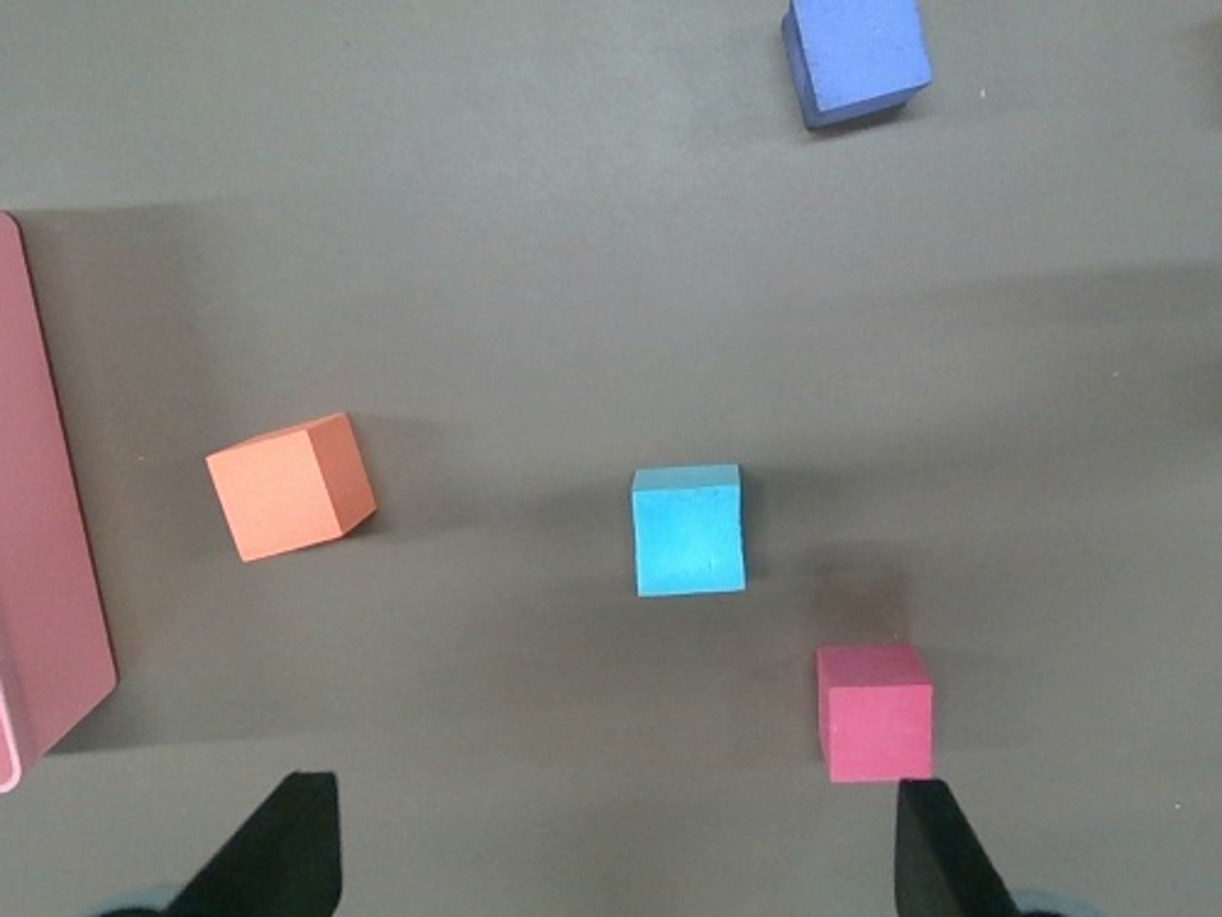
What's the grasp width for the pink cube at (873, 688), in centimeters? Maybe 6.2 centimeters.
Tell me how far into the scene the block at (851, 33) sits, measured from the camera. Measure in centimeters. The camera is 46.3 centimeters from the block at (851, 33).
So how far away from us is the pink cube at (873, 688) in this picture, in centimeters? Around 52.4 centimeters.
